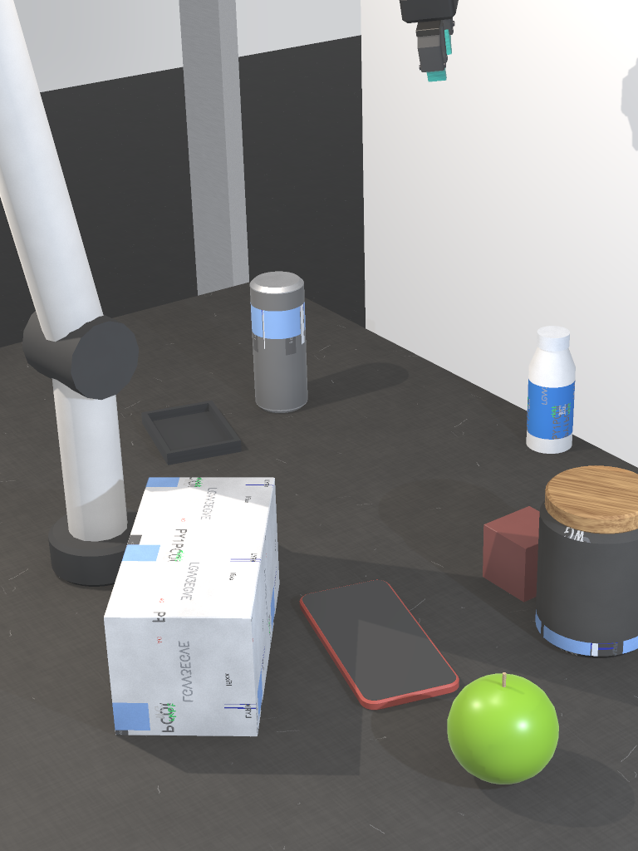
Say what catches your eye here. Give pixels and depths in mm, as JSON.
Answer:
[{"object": "phone", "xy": [378, 645], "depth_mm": 1202}, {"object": "bottle", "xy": [551, 392], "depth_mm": 1469}]

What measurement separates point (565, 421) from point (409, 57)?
567 mm

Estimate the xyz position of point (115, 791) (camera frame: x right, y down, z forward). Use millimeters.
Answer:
(-137, 246, 1068)

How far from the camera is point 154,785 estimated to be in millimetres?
1072

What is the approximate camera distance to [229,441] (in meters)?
1.511

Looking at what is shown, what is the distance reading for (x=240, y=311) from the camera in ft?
6.048

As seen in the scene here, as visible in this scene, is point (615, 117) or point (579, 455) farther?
point (615, 117)

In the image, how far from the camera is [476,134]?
1780 mm

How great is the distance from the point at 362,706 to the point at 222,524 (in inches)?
6.72

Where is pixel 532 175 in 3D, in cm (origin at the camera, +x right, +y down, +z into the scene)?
(23.1, -27.0, 172.0)

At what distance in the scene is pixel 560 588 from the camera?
1175mm

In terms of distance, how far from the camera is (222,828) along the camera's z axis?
1.031 m

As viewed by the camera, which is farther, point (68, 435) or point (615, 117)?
point (615, 117)

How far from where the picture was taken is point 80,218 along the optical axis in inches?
180.85

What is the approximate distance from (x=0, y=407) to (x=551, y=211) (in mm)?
619

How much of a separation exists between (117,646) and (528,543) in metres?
0.348

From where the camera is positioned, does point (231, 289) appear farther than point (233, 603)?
Yes

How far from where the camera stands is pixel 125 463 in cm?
150.3
